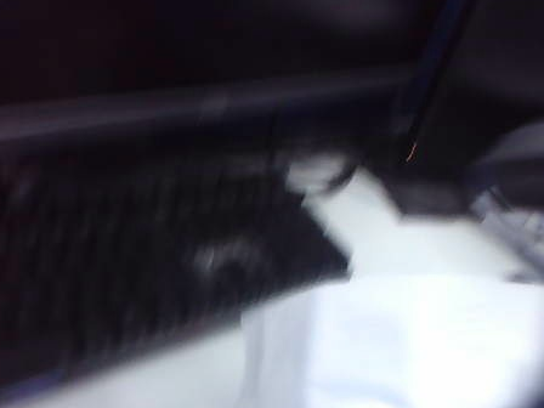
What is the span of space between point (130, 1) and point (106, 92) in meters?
0.06

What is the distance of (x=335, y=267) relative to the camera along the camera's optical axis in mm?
469

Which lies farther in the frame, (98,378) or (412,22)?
(412,22)

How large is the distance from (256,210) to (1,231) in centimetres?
19.4

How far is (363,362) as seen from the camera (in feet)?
1.46

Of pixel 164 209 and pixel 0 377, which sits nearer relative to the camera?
pixel 0 377

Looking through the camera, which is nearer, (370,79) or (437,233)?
(370,79)

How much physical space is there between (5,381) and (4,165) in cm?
20.7

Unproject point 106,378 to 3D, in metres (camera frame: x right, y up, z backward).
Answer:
(-0.110, -0.116, -0.376)

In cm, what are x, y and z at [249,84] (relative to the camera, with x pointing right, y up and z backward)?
(-1.7, 9.3, -43.7)

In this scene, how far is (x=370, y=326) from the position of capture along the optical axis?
0.48m

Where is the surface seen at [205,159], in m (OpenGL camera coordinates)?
(-0.060, 0.041, -0.517)

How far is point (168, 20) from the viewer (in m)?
0.35

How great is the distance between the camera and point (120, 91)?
0.36m

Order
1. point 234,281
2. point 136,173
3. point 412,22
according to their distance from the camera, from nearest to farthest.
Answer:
1. point 234,281
2. point 136,173
3. point 412,22

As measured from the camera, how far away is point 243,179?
51.3 cm

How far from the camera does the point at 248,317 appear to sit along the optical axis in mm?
452

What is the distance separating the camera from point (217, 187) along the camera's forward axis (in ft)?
1.62

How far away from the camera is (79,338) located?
354mm

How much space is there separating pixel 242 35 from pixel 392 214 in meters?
0.32

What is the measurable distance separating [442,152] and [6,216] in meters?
0.48

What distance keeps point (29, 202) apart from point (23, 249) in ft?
0.16

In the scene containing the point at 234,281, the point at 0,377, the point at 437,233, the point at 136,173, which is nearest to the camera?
the point at 0,377
